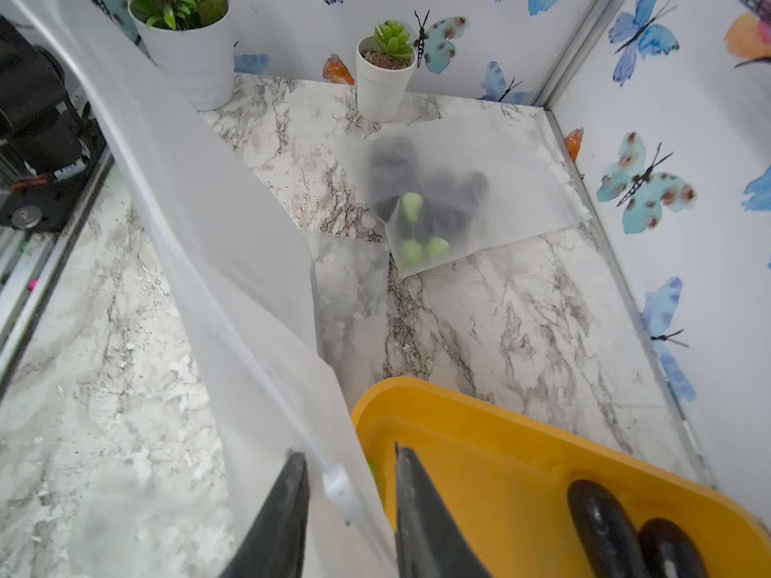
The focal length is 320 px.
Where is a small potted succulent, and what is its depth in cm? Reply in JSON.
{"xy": [387, 61], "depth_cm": 47.8}
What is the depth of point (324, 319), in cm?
37.4
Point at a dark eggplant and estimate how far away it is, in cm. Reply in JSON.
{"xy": [605, 531], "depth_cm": 27.3}
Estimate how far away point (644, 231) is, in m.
0.451
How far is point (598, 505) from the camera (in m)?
0.281
